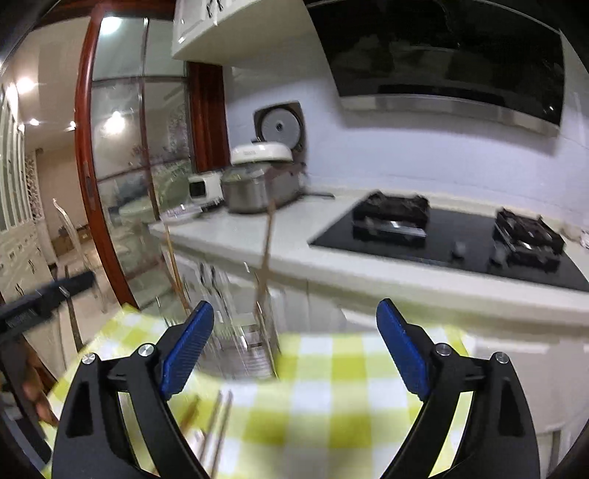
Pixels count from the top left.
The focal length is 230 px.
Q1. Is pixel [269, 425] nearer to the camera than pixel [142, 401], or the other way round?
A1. pixel [142, 401]

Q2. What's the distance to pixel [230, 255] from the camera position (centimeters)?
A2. 58.2

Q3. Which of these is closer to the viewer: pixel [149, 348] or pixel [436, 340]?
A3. pixel [149, 348]

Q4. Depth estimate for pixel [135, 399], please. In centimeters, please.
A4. 4.4

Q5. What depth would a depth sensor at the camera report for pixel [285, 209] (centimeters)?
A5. 84.6

